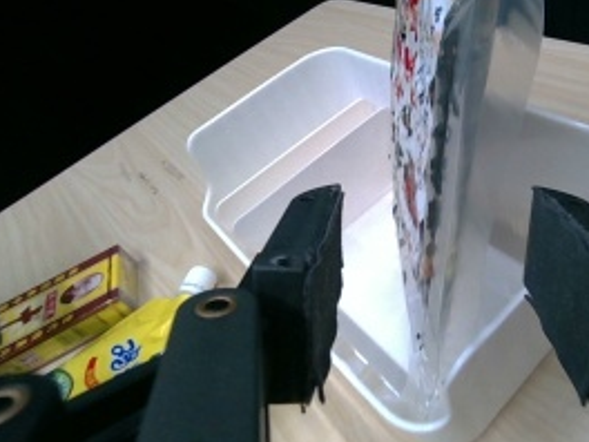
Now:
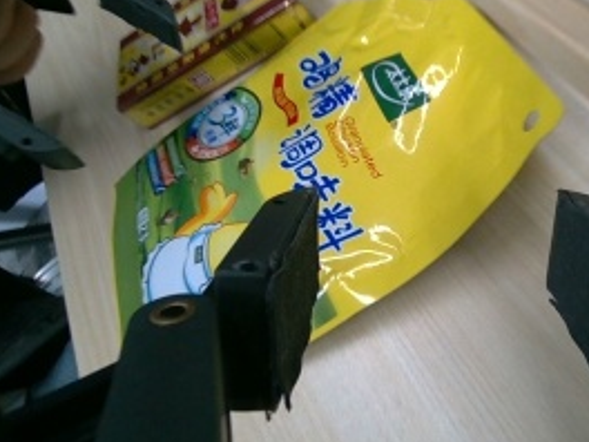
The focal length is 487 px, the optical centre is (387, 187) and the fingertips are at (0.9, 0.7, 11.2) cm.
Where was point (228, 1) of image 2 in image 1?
[66, 295]
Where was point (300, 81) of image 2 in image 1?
[108, 364]
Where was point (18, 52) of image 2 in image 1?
out of view
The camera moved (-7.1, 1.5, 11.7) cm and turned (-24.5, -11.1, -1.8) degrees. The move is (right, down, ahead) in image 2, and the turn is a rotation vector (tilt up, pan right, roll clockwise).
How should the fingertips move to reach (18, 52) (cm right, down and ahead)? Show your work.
In image 1: out of view, so can't triangulate
Estimated depth ~ 24.1 cm
Right of the camera ~ -18.5 cm
Down from the camera ~ -6.8 cm
Offset = (right, down, depth) - fingertips = (-18.5, -6.8, 24.1) - (0.9, 0.7, 11.2) = (-19.4, -7.5, 12.9) cm
Is that point where the fingertips would close? no
